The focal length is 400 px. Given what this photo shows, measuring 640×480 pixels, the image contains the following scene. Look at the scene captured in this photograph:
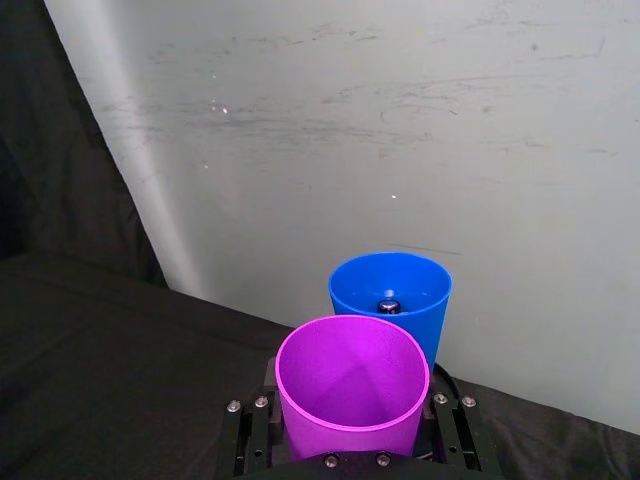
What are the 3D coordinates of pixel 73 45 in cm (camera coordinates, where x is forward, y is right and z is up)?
(75.5, -47.6, 37.8)

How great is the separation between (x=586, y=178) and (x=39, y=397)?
0.672 metres

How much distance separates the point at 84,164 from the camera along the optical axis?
0.779 m

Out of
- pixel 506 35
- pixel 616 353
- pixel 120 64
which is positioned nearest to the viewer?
pixel 506 35

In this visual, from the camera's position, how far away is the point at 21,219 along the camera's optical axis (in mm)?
732

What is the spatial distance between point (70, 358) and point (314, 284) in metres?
0.472

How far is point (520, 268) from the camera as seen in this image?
589 mm

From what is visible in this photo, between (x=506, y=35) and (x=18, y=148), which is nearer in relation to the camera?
(x=506, y=35)

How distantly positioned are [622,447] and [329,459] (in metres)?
0.307

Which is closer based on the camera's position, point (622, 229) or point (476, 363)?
point (622, 229)

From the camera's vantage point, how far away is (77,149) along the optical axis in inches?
30.12

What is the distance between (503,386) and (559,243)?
0.319 m

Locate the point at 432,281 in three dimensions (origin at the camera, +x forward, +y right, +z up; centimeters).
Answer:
(23.2, 6.7, -2.4)

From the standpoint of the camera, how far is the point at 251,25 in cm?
61.4

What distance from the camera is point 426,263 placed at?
23.5cm

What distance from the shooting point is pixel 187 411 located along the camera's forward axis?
0.364 m

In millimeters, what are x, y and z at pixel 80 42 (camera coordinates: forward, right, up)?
(766, -469, 389)

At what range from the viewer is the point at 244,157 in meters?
0.750

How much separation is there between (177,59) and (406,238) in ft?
1.721

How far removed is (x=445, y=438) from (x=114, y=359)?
1.370 feet

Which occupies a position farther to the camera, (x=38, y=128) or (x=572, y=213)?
(x=38, y=128)

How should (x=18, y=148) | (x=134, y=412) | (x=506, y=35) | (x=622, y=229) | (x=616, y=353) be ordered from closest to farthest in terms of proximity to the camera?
(x=134, y=412)
(x=506, y=35)
(x=622, y=229)
(x=616, y=353)
(x=18, y=148)

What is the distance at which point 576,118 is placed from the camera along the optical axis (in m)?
0.466
